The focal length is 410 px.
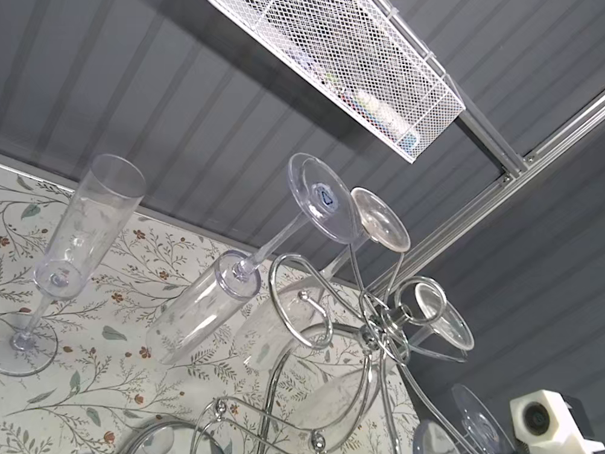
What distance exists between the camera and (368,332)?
0.966 feet

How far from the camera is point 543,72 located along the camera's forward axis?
0.75 meters

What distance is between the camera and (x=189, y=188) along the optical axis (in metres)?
0.72

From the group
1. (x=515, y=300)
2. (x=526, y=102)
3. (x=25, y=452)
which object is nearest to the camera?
(x=25, y=452)

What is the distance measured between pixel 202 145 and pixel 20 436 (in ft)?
1.45

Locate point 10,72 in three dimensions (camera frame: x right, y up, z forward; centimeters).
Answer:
(-37.3, 18.4, 52.3)

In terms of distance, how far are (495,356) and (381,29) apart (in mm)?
680

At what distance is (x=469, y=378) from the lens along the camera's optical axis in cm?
87.5

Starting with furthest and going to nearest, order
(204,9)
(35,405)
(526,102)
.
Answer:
(526,102)
(204,9)
(35,405)

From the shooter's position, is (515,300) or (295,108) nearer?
(295,108)

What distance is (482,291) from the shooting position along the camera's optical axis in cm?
91.1

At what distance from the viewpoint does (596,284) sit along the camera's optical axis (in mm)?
758

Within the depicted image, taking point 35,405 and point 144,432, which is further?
point 144,432

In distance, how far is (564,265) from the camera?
808mm

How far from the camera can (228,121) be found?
25.72 inches

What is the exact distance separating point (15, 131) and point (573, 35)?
0.90 m

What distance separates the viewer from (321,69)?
49.3cm

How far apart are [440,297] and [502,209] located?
63.5 cm

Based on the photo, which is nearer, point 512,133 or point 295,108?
point 295,108

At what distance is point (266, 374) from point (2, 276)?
0.38m

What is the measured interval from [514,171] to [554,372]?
1.296 ft

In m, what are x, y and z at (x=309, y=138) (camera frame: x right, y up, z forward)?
(0.012, 0.143, 0.718)

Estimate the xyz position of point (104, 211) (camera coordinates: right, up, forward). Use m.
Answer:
(-0.158, 0.011, 0.323)
